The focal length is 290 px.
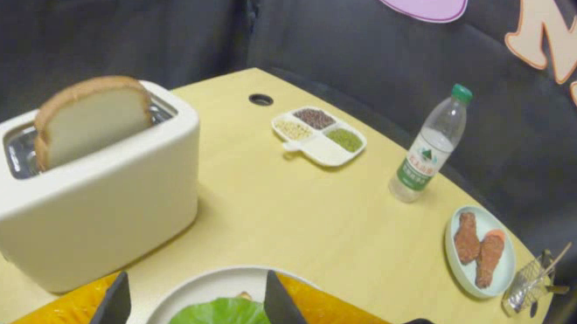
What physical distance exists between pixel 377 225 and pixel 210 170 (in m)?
0.267

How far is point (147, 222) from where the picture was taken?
23.8cm

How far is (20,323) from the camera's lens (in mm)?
52

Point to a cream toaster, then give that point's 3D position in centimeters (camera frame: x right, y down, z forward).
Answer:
[86,193], at (-13.4, 2.5, 15.7)

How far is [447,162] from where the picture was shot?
2.129ft

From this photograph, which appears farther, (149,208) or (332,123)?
(332,123)

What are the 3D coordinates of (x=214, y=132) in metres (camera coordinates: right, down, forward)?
(-0.126, -0.060, 0.483)

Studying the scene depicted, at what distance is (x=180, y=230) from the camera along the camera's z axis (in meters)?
0.299

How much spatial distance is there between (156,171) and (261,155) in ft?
0.871

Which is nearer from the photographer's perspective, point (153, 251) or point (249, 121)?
point (153, 251)

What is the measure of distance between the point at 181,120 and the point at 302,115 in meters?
0.377

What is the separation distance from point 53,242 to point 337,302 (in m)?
0.200

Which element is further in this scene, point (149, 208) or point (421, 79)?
point (421, 79)

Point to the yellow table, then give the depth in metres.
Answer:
(287,210), 0.388 metres

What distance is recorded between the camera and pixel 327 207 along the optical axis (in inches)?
16.25

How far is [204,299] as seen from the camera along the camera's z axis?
24.3cm

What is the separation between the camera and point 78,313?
0.073 m

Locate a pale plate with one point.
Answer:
(479, 252)

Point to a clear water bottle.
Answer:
(431,145)

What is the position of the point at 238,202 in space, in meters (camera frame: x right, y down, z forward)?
(-0.066, 0.062, 0.376)

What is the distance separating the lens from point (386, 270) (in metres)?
0.349
